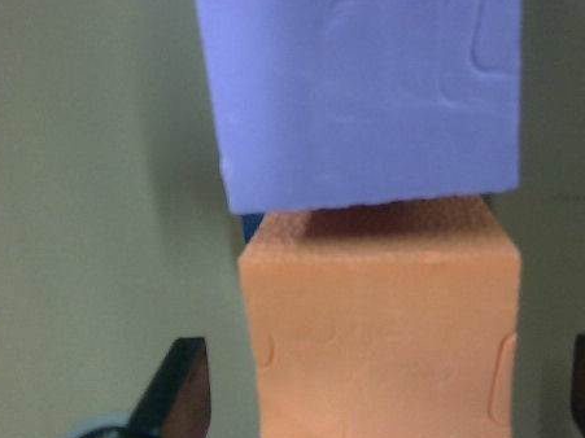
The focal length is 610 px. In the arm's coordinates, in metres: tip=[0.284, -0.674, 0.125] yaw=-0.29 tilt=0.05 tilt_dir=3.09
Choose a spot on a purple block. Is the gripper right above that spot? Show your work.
Purple block: at (359, 12)
Where the gripper would land: (390, 348)
Offset right in the image ≈ -0.006 m
Offset up in the image ≈ 0.082 m
Image right, in the arm's axes = (cos(yaw), sin(yaw)) = (cos(-0.29), sin(-0.29)) = (0.958, -0.286)
Image up, in the arm's axes = (-sin(yaw), cos(yaw)) = (0.286, 0.958)
Move = offset right × image right + offset up × image up = -0.006 × (0.958, -0.286) + 0.082 × (0.286, 0.958) = (0.018, 0.080) m
Goal = tip + move = (0.284, -0.674) + (0.018, 0.080) = (0.302, -0.594) m
Distance to move = √(0.018² + 0.080²) = 0.082 m
Lined up (within 0.02 m)? 0.082 ≥ 0.02, so no
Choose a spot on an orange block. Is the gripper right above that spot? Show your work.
Orange block: at (383, 306)
Where the gripper would land: (390, 348)
Offset right in the image ≈ -0.001 m
Offset up in the image ≈ 0.021 m
Image right, in the arm's axes = (cos(yaw), sin(yaw)) = (cos(-0.29), sin(-0.29)) = (0.958, -0.286)
Image up, in the arm's axes = (-sin(yaw), cos(yaw)) = (0.286, 0.958)
Move = offset right × image right + offset up × image up = -0.001 × (0.958, -0.286) + 0.021 × (0.286, 0.958) = (0.005, 0.020) m
Goal = tip + move = (0.284, -0.674) + (0.005, 0.020) = (0.289, -0.654) m
Distance to move = √(0.005² + 0.020²) = 0.021 m
Lined up (within 0.02 m)? 0.021 ≥ 0.02, so no
